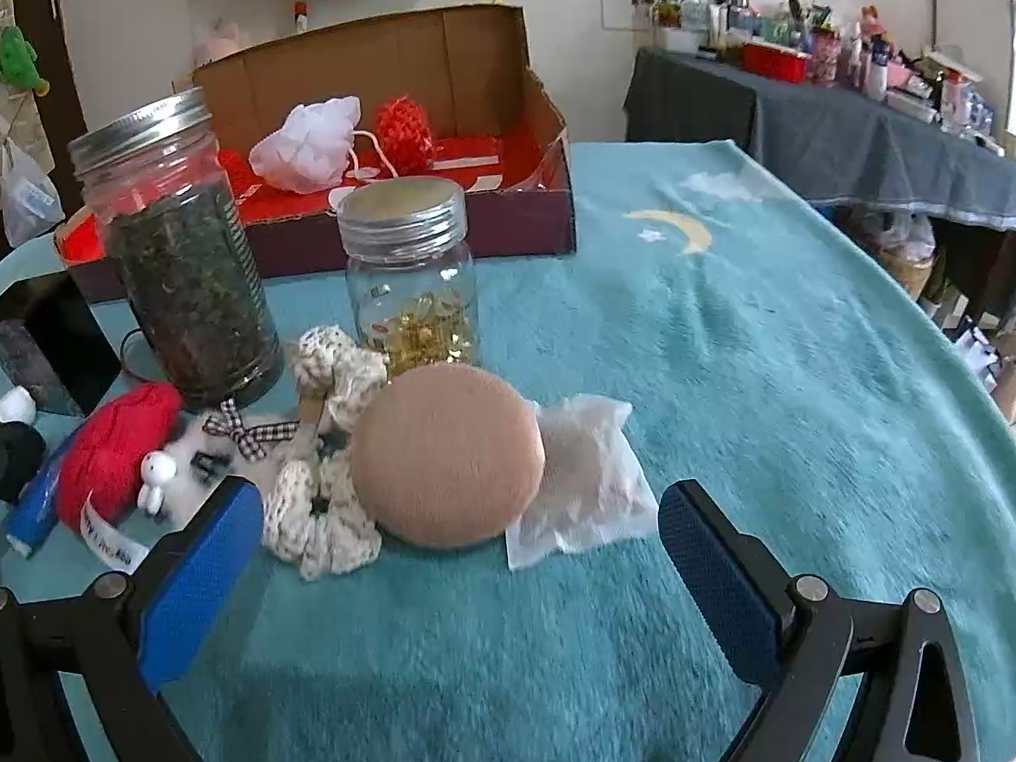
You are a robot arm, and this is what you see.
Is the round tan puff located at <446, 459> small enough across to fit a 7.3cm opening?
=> yes
